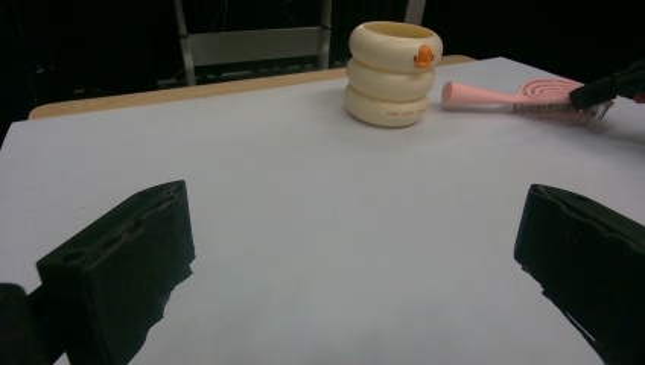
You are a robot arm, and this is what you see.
Measured across, the cup comes to 3.8 inches.
The range from the camera to the pink vented hairbrush is 16.7 inches.
